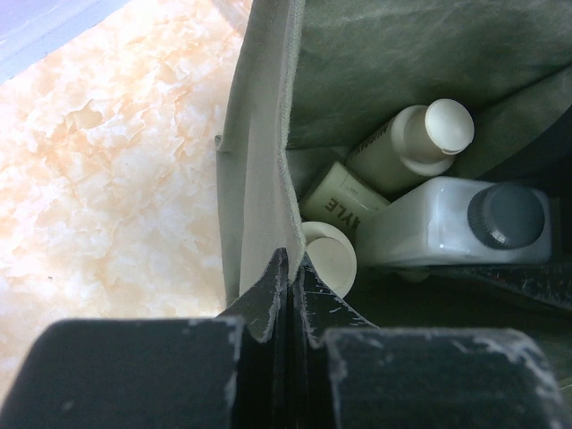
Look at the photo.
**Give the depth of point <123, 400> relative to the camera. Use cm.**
2.9 cm, roughly.

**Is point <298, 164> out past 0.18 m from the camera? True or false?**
True.

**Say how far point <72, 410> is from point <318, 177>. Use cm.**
Somewhere around 35.4 cm.

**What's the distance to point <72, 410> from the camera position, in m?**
Roughly 0.029 m from the viewpoint.

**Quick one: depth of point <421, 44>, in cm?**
About 22.2 cm from the camera.

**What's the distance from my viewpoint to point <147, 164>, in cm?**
Looks like 38.3 cm.

